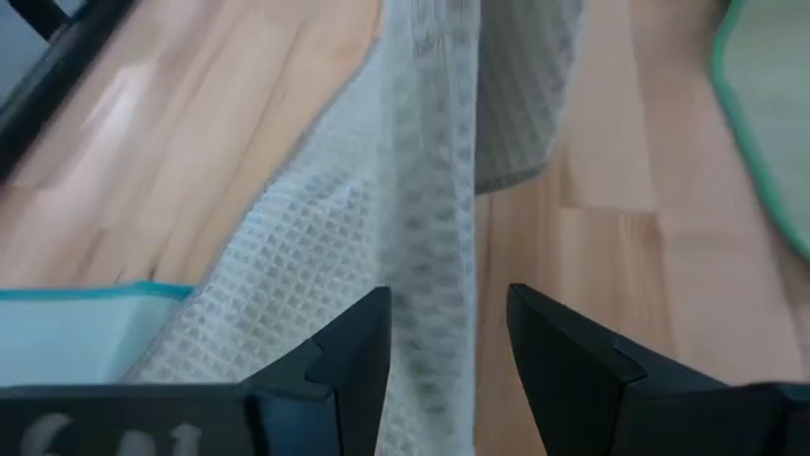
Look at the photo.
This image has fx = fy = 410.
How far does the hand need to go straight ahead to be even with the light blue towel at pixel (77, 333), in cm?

8.7 cm

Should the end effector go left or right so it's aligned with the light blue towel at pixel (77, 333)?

left

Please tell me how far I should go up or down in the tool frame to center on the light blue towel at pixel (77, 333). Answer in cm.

down: 6.9 cm

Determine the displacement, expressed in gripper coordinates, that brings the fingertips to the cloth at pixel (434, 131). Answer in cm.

left: 0.4 cm, up: 4.4 cm, forward: 0.9 cm

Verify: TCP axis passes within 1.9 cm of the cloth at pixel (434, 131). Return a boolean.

false

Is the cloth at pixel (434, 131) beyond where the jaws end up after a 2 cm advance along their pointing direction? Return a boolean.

false

